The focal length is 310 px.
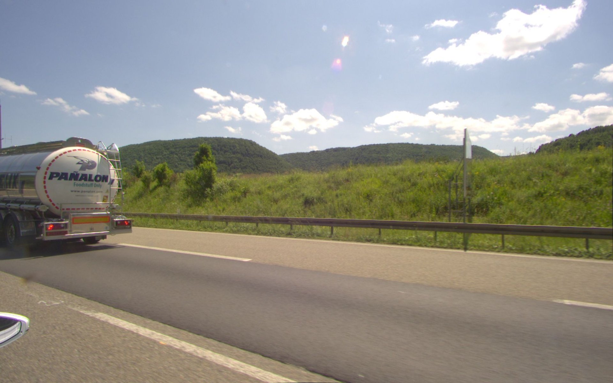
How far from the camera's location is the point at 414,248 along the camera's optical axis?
33.5 feet

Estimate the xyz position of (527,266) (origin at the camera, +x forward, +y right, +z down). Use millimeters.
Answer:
(7392, 5208, 1554)

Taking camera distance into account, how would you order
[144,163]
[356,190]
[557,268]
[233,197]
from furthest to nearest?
[144,163]
[233,197]
[356,190]
[557,268]

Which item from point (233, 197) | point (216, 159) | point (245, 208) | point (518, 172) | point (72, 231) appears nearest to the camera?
point (72, 231)

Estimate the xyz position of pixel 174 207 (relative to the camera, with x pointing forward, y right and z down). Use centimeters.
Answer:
(2226, -942, 72)

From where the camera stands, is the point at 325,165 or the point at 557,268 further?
the point at 325,165

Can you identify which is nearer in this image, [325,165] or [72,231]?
[72,231]

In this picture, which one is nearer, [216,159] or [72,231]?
[72,231]

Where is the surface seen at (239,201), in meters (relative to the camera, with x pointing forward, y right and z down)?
(21.11, -4.51, 0.29)

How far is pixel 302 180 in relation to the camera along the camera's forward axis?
69.8 feet

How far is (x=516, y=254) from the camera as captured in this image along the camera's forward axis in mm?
9071

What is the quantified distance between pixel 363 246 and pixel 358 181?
27.9ft

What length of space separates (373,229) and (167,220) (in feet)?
39.9

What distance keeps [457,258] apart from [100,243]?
11.7 metres

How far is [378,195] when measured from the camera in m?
16.7

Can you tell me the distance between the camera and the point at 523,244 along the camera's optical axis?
377 inches

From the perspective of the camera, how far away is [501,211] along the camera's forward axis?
12716 mm

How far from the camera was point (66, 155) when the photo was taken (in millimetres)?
9035

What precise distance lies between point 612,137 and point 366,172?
11871mm

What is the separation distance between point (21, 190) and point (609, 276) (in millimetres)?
15565

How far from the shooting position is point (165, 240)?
12.0m

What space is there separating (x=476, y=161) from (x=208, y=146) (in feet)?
102

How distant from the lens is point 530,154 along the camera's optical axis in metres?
16.9
